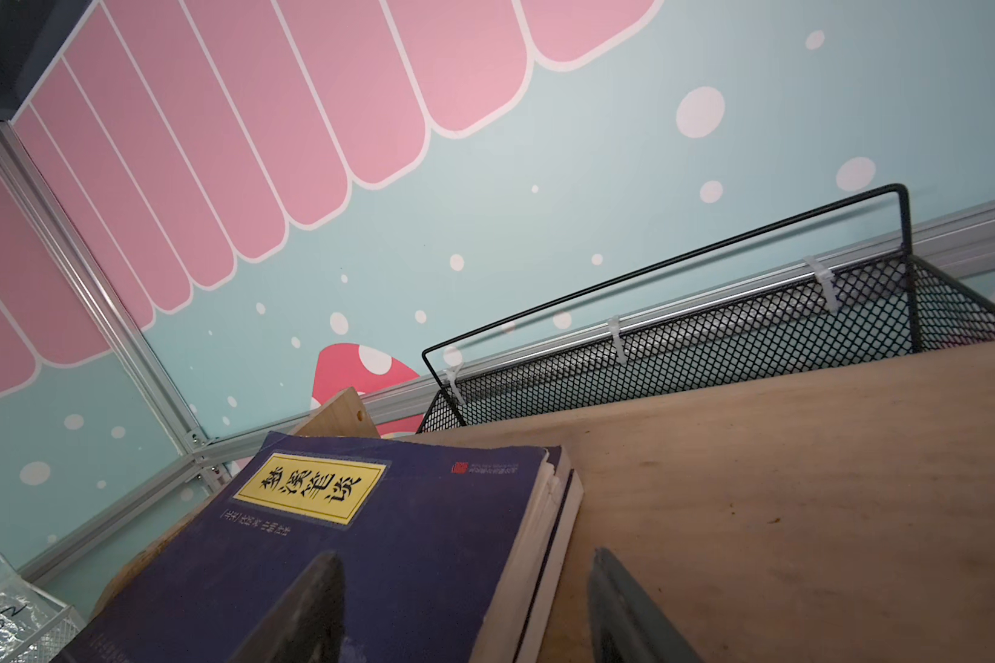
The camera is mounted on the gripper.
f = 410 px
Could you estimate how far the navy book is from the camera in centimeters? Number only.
15.3

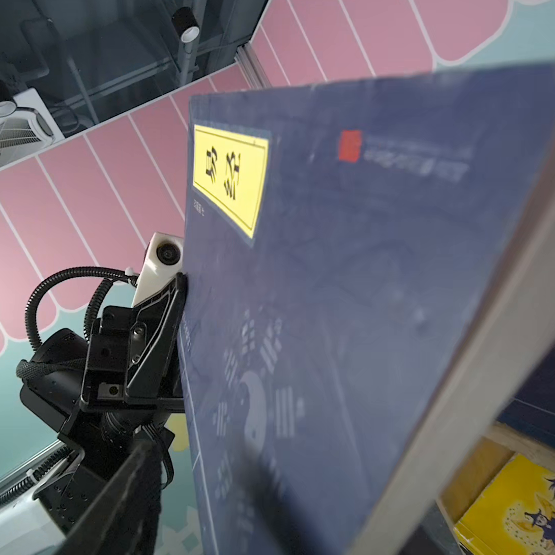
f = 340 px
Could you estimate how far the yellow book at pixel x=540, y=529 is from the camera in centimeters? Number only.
26.9

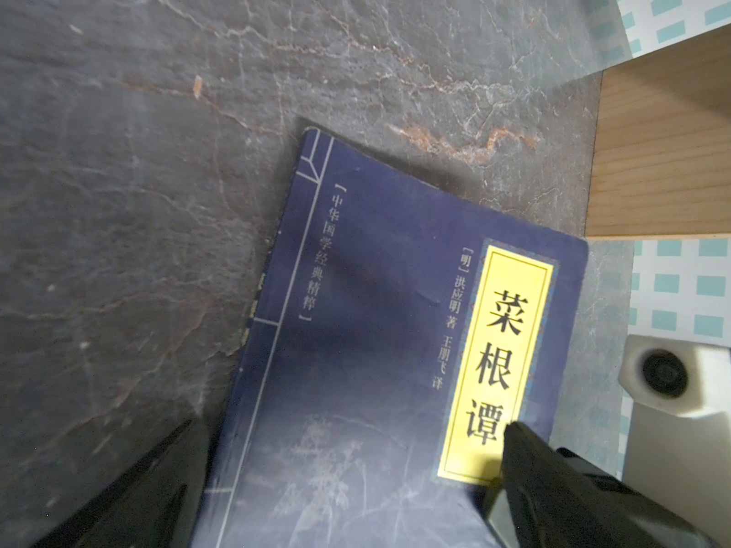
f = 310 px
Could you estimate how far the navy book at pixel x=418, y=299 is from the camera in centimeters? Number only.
12.5

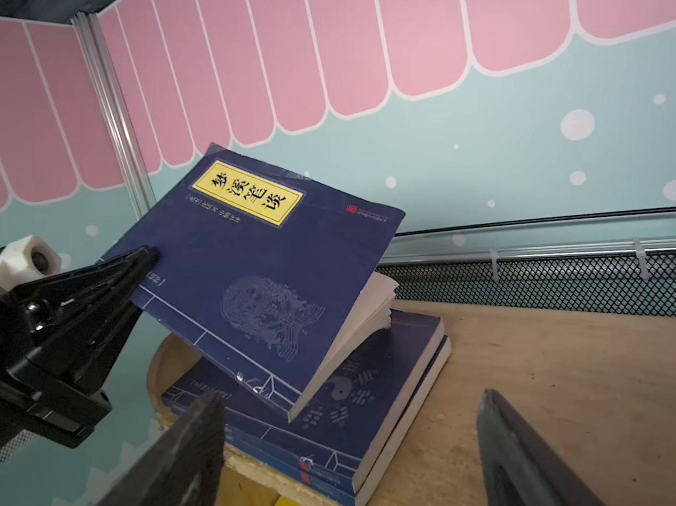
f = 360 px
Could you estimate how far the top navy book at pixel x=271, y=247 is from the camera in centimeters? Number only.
23.8

